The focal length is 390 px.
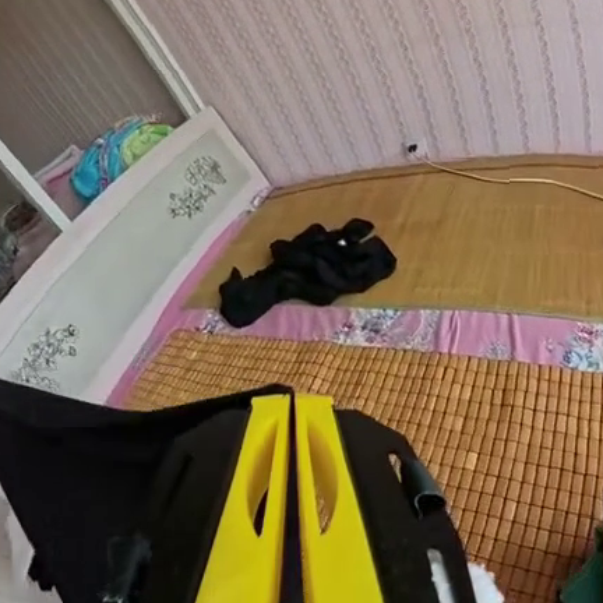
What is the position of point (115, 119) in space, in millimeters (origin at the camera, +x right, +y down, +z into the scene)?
(-954, -1007, 1874)

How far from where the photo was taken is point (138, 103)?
6.271ft

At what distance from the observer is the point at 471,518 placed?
0.658 metres

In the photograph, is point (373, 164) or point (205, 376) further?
point (373, 164)

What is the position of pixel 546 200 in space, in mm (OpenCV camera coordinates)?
(883, -408, 1282)

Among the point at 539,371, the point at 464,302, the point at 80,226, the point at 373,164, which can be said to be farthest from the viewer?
the point at 373,164

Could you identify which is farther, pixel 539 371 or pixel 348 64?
pixel 348 64

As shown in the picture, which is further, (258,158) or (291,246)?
(258,158)

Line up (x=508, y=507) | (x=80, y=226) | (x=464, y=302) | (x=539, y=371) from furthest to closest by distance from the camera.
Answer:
(x=80, y=226) > (x=464, y=302) > (x=539, y=371) > (x=508, y=507)

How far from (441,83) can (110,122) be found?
159.3 centimetres

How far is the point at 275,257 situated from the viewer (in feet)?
5.065

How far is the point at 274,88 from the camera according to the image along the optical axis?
1839 millimetres

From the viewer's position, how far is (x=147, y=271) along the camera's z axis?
1644 mm

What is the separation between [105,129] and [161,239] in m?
0.753

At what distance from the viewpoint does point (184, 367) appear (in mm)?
1384

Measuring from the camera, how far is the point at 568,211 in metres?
1.197

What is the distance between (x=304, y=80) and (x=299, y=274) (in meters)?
1.024

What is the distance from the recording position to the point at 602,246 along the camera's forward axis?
1.032 meters

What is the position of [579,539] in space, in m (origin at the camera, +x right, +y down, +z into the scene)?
(0.542, 0.413, 0.538)

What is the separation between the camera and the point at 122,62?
1.797m

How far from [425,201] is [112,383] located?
1.458 m

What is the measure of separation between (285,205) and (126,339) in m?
1.002

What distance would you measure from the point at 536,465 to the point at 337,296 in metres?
0.815
